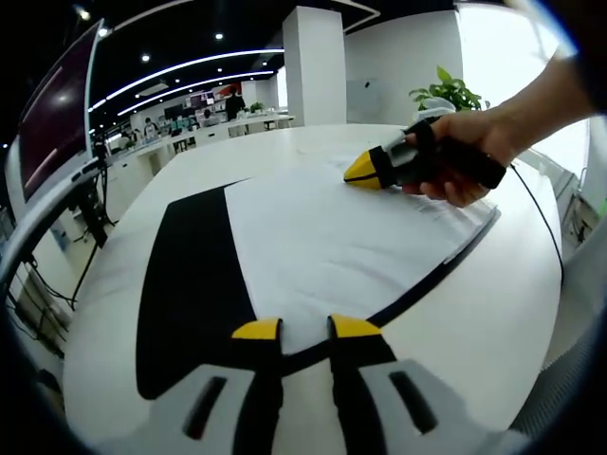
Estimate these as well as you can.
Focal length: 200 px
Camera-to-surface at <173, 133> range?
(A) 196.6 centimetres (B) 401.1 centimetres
(B) 401.1 centimetres
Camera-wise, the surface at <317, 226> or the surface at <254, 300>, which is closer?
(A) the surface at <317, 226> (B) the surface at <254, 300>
(B) the surface at <254, 300>
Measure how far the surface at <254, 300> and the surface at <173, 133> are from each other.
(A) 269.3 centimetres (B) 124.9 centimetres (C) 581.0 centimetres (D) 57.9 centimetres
(C) 581.0 centimetres
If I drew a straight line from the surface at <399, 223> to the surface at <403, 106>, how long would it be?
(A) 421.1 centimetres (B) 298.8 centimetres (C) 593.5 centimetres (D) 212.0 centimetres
(B) 298.8 centimetres
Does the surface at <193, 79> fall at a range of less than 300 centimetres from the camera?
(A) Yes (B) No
(B) No
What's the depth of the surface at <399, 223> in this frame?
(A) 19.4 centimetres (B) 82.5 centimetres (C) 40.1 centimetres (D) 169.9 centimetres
(A) 19.4 centimetres
